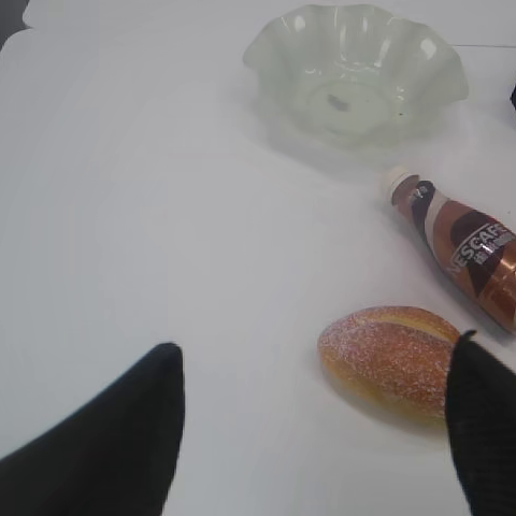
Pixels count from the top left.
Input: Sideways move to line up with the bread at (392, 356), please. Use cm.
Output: 4.9 centimeters to the right
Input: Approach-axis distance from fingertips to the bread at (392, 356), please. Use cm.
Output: 16.9 centimeters
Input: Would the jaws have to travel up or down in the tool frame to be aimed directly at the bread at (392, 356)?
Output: down
